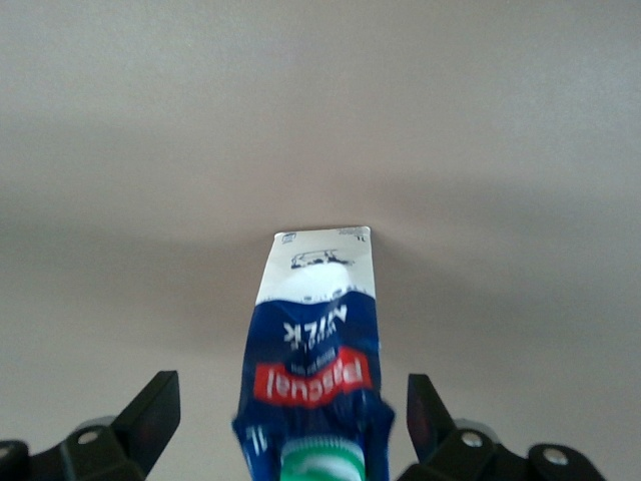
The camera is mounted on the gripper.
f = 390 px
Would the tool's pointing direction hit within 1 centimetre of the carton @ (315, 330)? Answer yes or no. no
